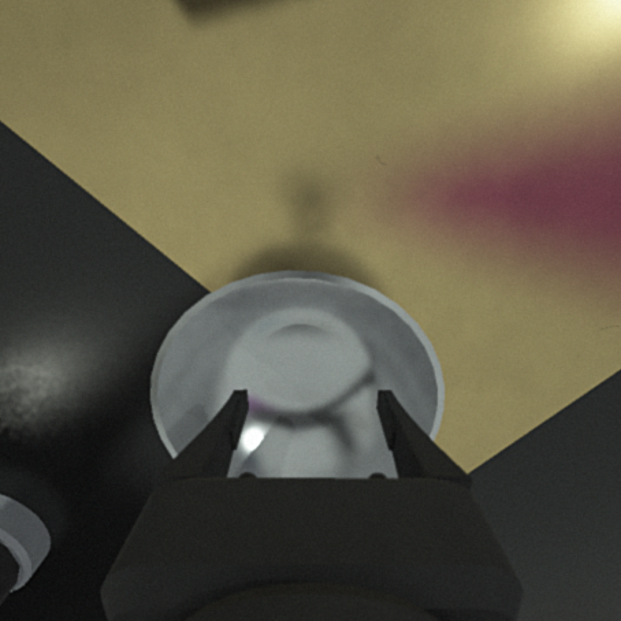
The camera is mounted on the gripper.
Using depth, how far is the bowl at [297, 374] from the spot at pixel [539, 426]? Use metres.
0.164 m
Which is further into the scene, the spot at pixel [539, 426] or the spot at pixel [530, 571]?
the spot at pixel [530, 571]
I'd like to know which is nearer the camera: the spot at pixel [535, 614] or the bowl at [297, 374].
the bowl at [297, 374]
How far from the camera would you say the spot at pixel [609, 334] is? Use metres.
0.180 m
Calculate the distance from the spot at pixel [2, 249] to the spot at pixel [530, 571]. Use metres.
0.432 m
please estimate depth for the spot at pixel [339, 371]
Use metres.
0.184 m
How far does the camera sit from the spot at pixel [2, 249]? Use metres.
0.165 m
